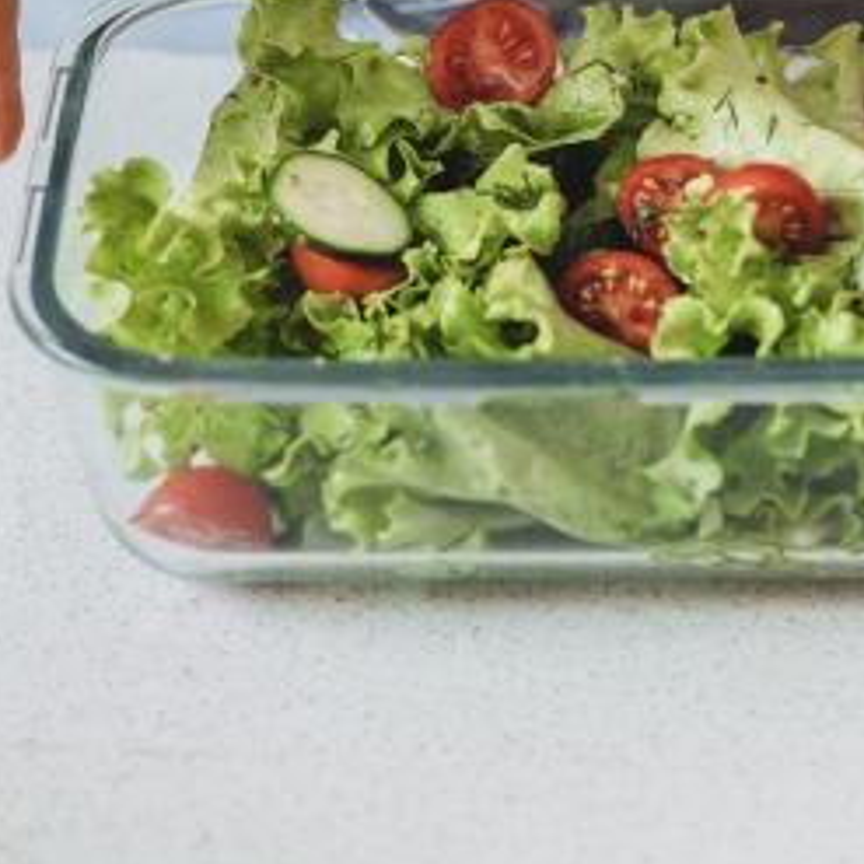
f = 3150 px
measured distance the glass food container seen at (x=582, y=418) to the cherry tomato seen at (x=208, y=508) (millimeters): 82
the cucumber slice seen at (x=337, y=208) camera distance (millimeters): 650
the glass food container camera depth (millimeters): 607
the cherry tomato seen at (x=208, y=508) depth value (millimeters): 635
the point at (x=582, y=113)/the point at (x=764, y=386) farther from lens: point at (x=582, y=113)
